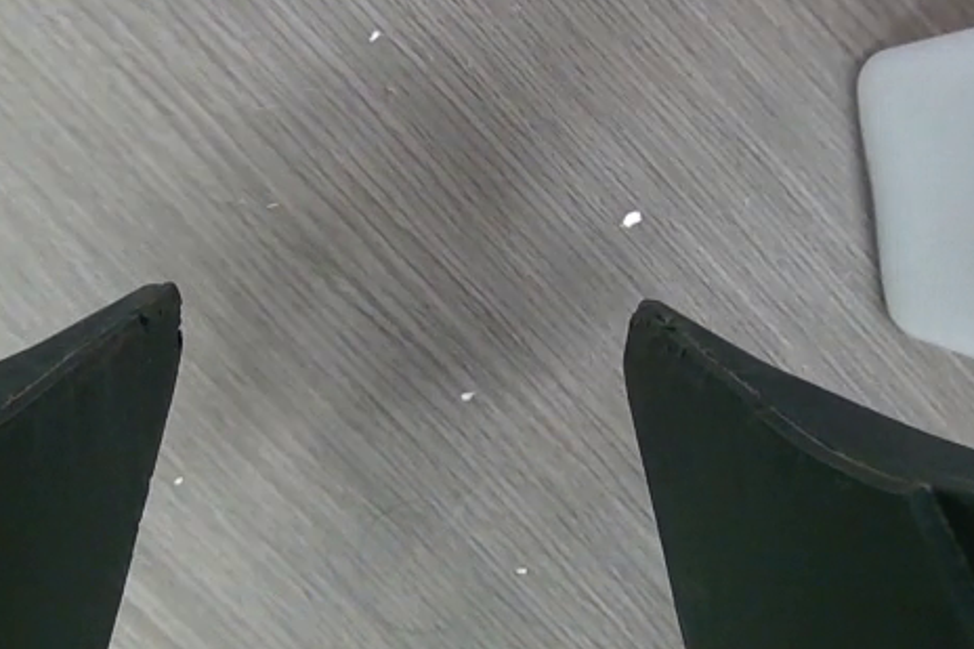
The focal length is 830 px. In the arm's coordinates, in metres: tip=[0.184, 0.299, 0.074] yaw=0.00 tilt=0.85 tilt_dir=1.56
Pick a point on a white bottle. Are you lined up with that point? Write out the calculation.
White bottle: pixel (970, 116)
Going straight down, the gripper lands at: (398, 281)
Offset right in the picture ≈ 0.118 m
Offset up in the picture ≈ 0.038 m
Picture right, in the arm's axes = (cos(yaw), sin(yaw)) = (cos(0.00), sin(0.00)) = (1.000, 0.000)
Picture up, in the arm's axes = (-sin(yaw), cos(yaw)) = (0.000, 1.000)
Move = offset right * picture right + offset up * picture up = 0.118 * (1.000, 0.000) + 0.038 * (0.000, 1.000) = (0.118, 0.038) m
Goal = tip + move = (0.184, 0.299) + (0.118, 0.038) = (0.302, 0.337) m
Length of the move = sqrt(0.118^2 + 0.038^2) = 0.124 m
Lined up (within 0.02 m)? 0.124 >= 0.02, so no
